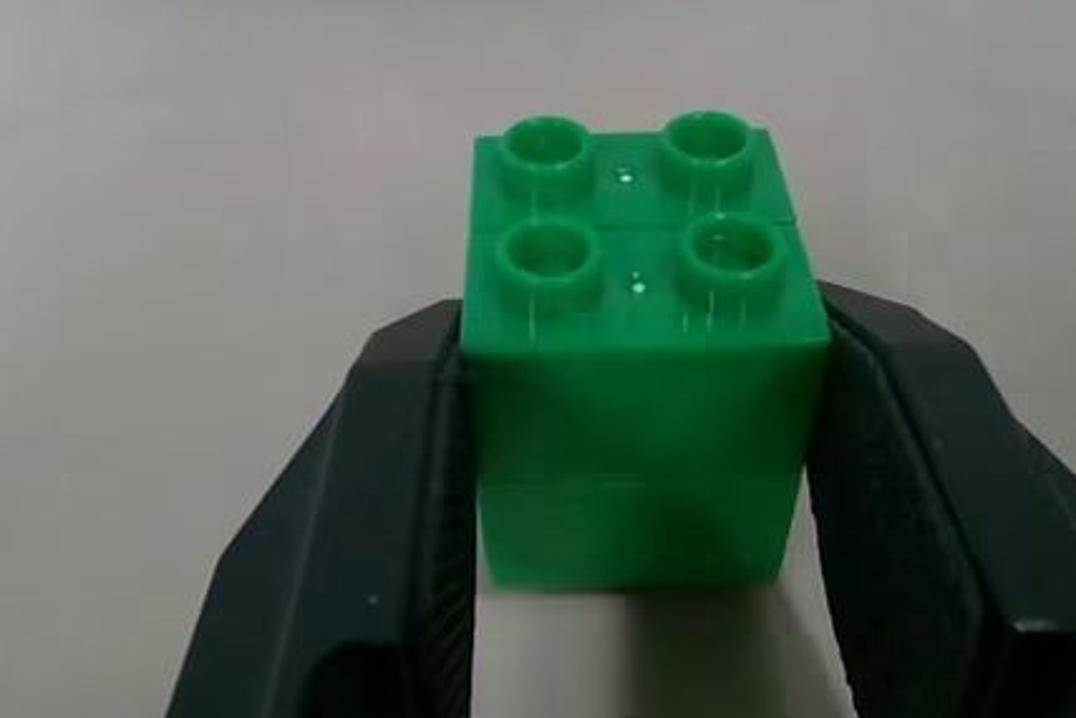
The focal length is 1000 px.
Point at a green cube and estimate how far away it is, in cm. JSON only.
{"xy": [641, 361], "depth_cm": 8.5}
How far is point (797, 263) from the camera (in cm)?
9.1
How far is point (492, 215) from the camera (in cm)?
9.8
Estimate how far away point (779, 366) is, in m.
0.085
